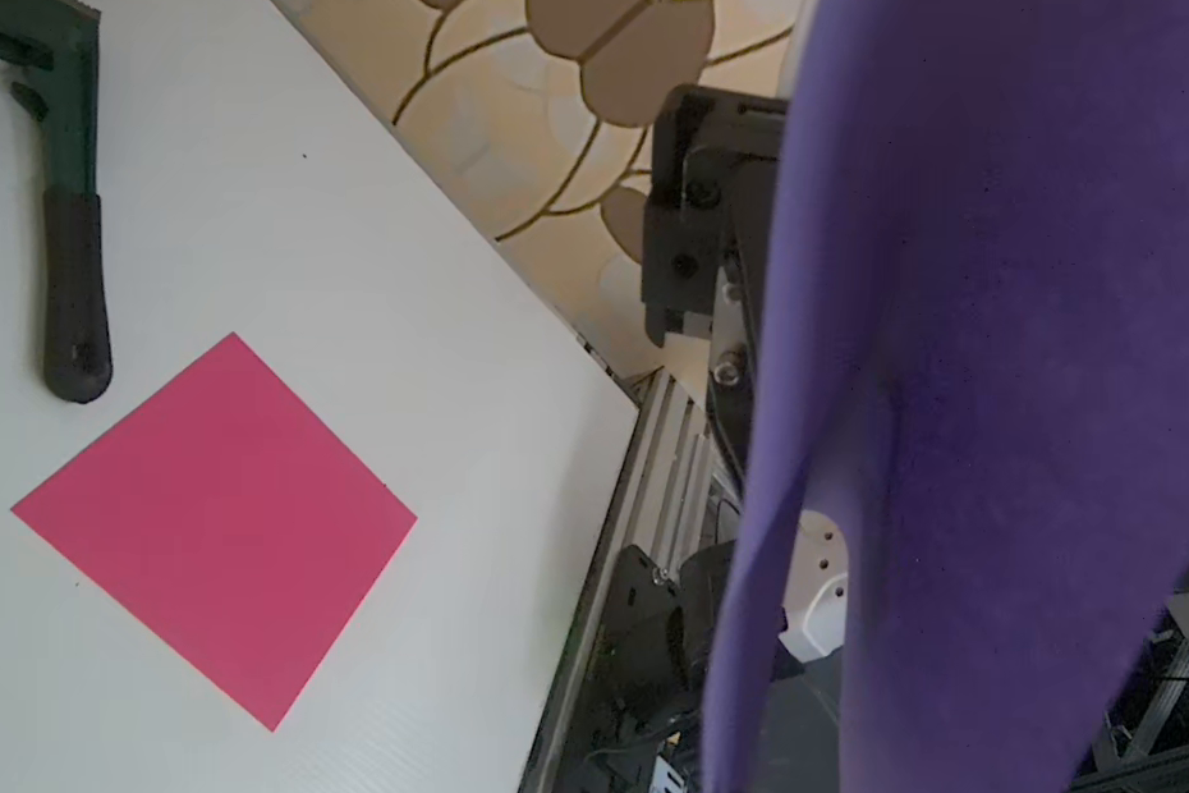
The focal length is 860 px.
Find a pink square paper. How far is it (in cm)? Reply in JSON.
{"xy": [215, 523], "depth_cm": 42.5}
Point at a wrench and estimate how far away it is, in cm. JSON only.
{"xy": [70, 179], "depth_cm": 42.9}
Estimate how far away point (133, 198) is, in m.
0.47
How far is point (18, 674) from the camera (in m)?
0.34
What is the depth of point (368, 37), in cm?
71.9
